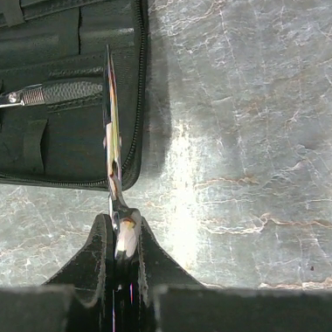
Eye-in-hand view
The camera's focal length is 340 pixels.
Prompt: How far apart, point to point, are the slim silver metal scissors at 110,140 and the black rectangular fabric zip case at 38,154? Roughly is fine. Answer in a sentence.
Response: As the crow flies, the slim silver metal scissors at 110,140 to the black rectangular fabric zip case at 38,154 is 131 mm.

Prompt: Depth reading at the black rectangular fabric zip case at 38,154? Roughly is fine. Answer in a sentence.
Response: The black rectangular fabric zip case at 38,154 is at a depth of 259 mm.

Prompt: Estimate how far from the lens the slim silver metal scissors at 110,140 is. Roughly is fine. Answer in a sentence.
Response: The z-distance from the camera to the slim silver metal scissors at 110,140 is 151 mm.

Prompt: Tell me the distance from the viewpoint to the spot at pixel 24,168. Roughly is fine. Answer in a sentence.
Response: From the viewpoint of this photo, the spot at pixel 24,168 is 265 mm away.

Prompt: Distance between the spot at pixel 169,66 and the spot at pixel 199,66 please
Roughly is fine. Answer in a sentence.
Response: Measured point to point, the spot at pixel 169,66 and the spot at pixel 199,66 are 20 mm apart.

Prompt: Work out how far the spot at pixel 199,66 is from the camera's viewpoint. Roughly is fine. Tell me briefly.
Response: The spot at pixel 199,66 sits 212 mm from the camera.

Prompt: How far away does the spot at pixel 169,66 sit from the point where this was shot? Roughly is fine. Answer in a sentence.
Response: The camera sees the spot at pixel 169,66 at a depth of 219 mm.

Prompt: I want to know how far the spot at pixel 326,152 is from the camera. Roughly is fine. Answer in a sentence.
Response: Looking through the camera, the spot at pixel 326,152 is about 192 mm away.

